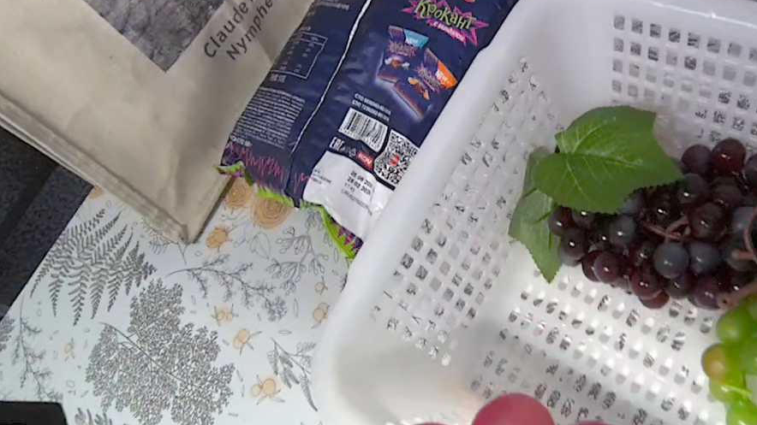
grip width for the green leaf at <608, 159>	6.6 centimeters
